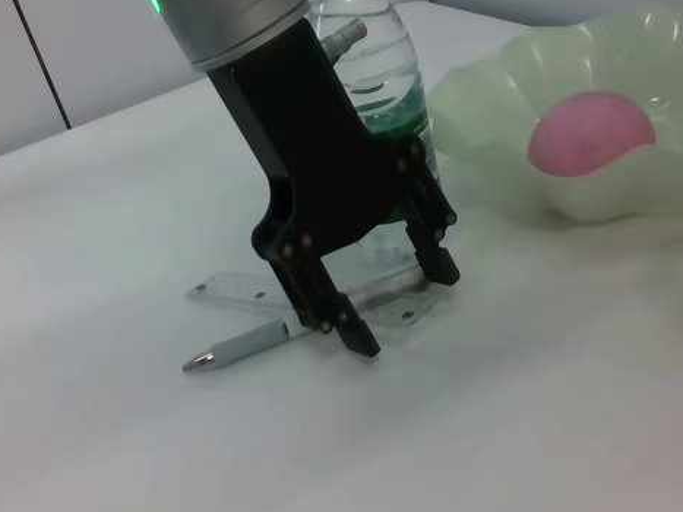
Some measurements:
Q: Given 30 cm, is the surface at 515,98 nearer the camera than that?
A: no
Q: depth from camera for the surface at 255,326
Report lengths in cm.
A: roughly 47.8 cm
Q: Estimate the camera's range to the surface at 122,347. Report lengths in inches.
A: roughly 19.4 in
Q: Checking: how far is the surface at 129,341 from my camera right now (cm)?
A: roughly 49.4 cm
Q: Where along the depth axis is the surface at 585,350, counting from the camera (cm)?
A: roughly 40.3 cm
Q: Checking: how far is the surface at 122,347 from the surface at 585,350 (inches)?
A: roughly 9.7 in
